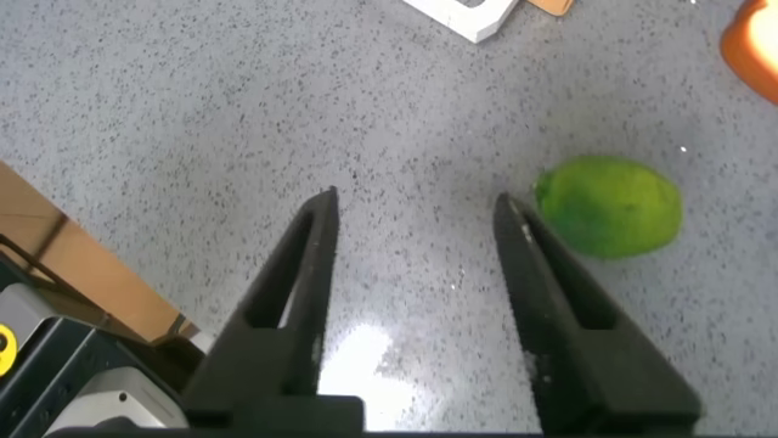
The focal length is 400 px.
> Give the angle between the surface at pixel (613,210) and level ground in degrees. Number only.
11
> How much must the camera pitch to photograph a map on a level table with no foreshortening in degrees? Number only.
9
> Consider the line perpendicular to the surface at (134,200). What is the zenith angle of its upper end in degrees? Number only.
0
